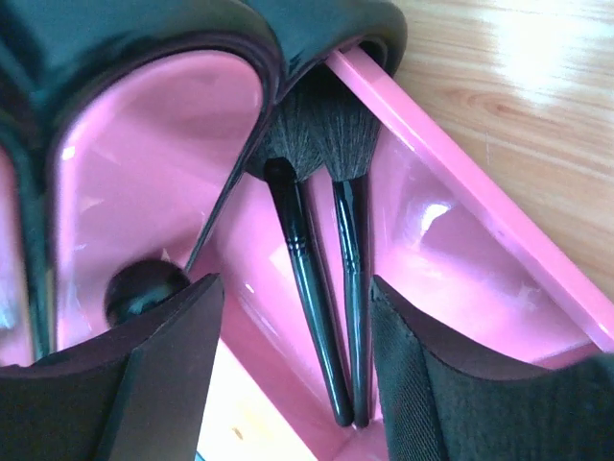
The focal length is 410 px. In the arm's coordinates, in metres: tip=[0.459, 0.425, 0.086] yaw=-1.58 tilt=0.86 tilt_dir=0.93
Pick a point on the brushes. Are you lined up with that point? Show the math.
Brushes: pixel (304, 259)
Spot straight below the gripper: (353, 250)
Offset right in the image ≈ -0.023 m
Offset up in the image ≈ -0.010 m
Image right, in the arm's axes = (cos(yaw), sin(yaw)) = (cos(-1.58), sin(-1.58)) = (-0.009, -1.000)
Image up, in the arm's axes = (-sin(yaw), cos(yaw)) = (1.000, -0.009)
Move = offset right × image right + offset up × image up = -0.023 × (-0.009, -1.000) + (-0.010) × (1.000, -0.009) = (-0.010, 0.023) m
New position = tip + move = (0.459, 0.425) + (-0.010, 0.023) = (0.449, 0.448) m
Distance to move = √((-0.010)² + 0.023²) = 0.025 m
Lined up (within 0.02 m)? 0.025 ≥ 0.02, so no
